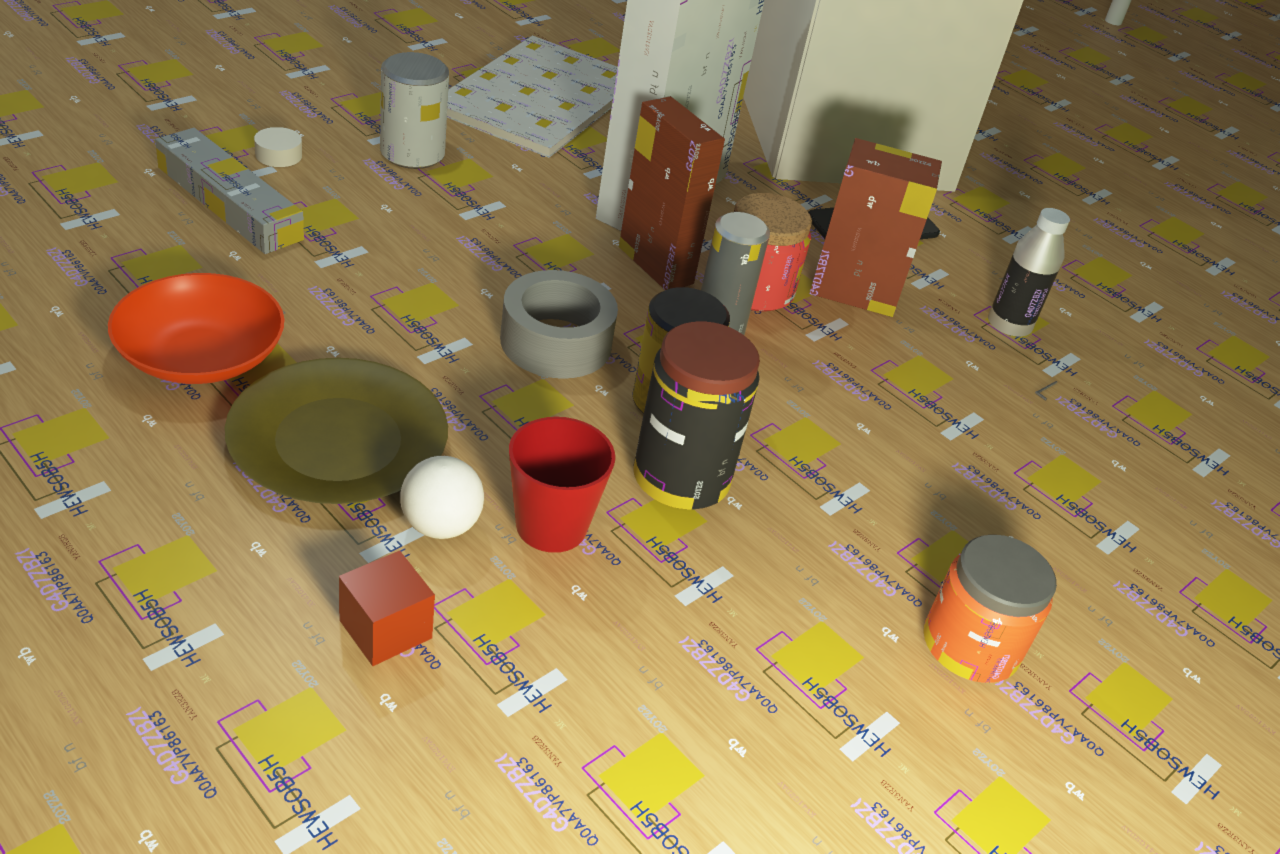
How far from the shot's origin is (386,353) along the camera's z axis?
1.20m

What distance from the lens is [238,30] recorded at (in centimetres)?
163.8

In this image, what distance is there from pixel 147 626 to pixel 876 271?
2.615 feet

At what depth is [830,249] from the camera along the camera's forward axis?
4.390 ft

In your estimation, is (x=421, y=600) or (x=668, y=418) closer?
(x=421, y=600)

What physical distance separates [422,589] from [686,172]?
0.53 m

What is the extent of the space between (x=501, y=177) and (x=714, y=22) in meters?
0.31

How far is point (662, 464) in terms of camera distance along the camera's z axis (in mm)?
1070

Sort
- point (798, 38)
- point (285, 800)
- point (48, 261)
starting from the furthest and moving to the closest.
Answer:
1. point (798, 38)
2. point (48, 261)
3. point (285, 800)

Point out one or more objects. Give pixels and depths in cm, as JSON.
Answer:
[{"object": "cube", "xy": [386, 607], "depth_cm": 91.1}, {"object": "ball", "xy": [442, 497], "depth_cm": 99.1}]

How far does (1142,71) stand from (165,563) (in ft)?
5.44

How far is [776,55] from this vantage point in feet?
5.11

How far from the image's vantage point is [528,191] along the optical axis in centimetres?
145.1

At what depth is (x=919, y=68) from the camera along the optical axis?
1.48 m

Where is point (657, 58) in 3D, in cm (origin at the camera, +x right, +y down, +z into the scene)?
(1.8, -37.0, 127.6)

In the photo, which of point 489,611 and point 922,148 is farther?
point 922,148

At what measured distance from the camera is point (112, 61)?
153.1 cm

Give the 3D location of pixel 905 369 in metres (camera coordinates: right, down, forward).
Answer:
(0.272, -0.059, 1.303)
